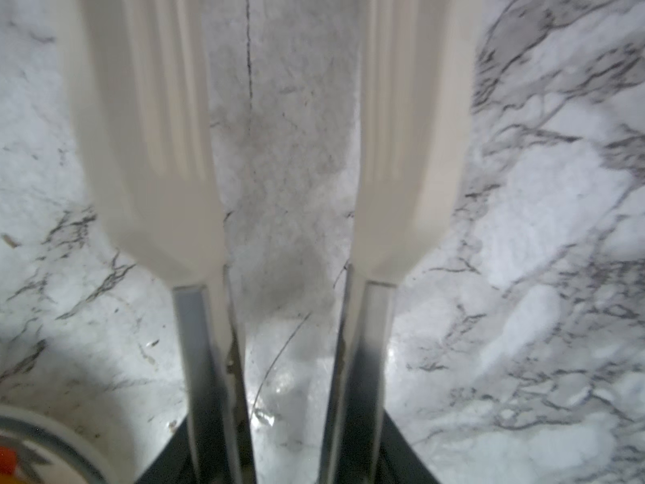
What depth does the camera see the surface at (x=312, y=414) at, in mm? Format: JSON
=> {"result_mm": 115}
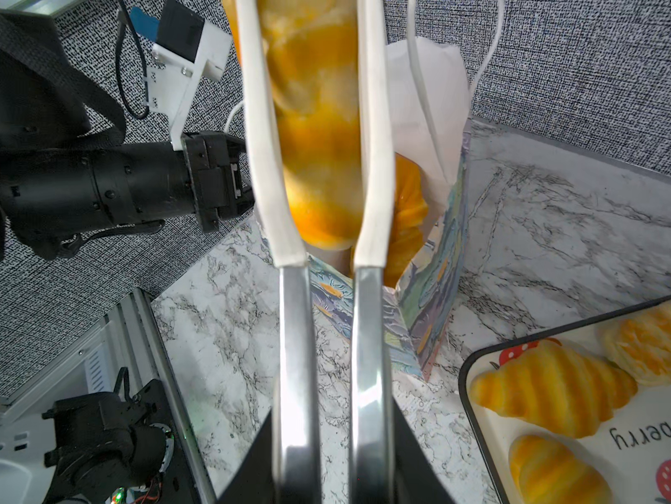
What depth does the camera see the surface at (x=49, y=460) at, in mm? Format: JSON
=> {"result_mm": 272}
